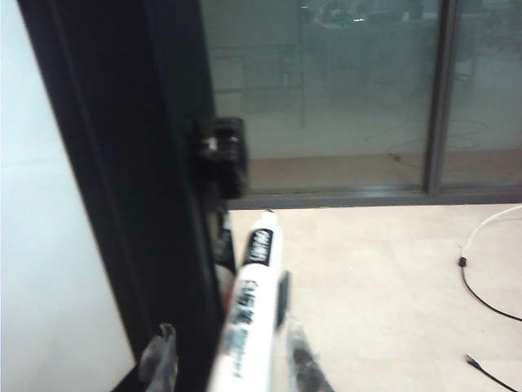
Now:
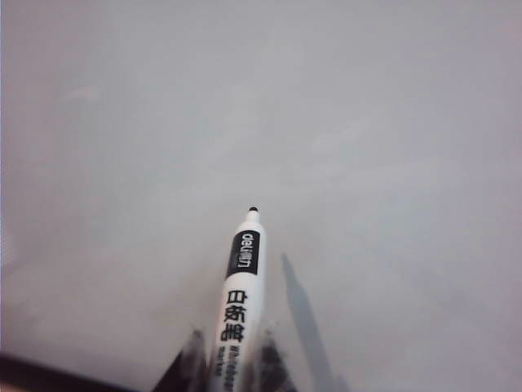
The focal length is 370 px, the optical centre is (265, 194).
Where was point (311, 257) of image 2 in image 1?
out of view
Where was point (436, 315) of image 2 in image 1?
out of view
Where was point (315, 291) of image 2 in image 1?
out of view
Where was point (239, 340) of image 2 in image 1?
on the gripper
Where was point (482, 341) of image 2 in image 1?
out of view
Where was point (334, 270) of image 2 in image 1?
out of view
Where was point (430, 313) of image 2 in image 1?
out of view
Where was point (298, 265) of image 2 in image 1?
out of view
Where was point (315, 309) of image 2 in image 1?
out of view
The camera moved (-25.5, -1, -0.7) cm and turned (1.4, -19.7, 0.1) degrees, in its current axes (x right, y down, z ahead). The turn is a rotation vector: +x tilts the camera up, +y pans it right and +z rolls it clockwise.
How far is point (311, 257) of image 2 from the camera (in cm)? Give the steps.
In image 1: out of view, so can't triangulate
Depth ≈ 26.1 cm
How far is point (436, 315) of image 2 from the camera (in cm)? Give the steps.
In image 1: out of view, so can't triangulate
Depth ≈ 23.0 cm
